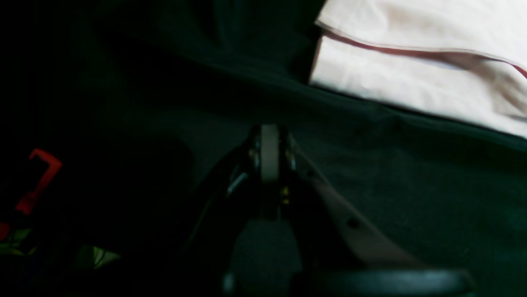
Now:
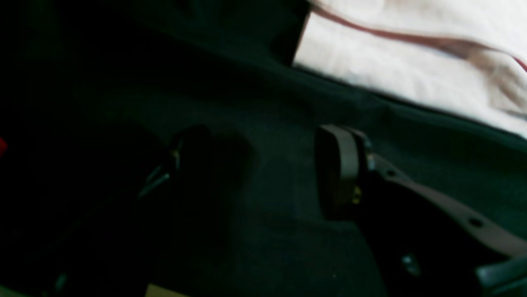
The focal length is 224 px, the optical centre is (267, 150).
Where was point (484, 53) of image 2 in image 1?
[485, 63]
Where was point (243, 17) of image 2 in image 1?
[263, 43]
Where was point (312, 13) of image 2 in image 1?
[324, 36]
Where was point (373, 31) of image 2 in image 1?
[380, 49]
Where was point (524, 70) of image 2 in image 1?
[524, 76]
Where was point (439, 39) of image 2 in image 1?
[442, 53]
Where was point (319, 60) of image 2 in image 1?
[333, 78]
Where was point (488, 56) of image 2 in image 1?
[489, 66]
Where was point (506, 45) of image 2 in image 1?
[506, 55]
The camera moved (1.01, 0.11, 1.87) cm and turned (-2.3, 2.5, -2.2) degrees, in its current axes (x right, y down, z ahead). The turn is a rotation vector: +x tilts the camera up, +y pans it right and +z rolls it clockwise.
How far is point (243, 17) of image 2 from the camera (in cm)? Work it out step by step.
Match in image 1: (263, 43)
Lens distortion: small
With the camera's turn undone = (263, 43) rotated by (2.3, -2.5, 2.2) degrees = (257, 31)
Shift in x = 257 - 243 = 14 px
Pixels from centre = 257 - 267 = -10 px
Depth = (focal length · move right - pixels from centre · move ahead) / shift = (224 · 1.01 - (-10) · 1.87) / 14 = (226.24 - (-18.7)) / 14 = 244.94 / 14 = 17.5 cm
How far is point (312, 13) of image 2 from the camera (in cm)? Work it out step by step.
Match in image 1: (324, 36)
Lens distortion: small
With the camera's turn undone = (324, 36) rotated by (2.3, -2.5, 2.2) degrees = (319, 28)
Shift in y = 28 - 13 = 15 px
Pixels from centre = 28 - 150 = -122 px
Depth = (focal length · move down - pixels from centre · move ahead) / shift = (224 · 0.11 - (-122) · 1.87) / 15 = (24.64 - (-228.14)) / 15 = 252.78 / 15 = 16.9 cm
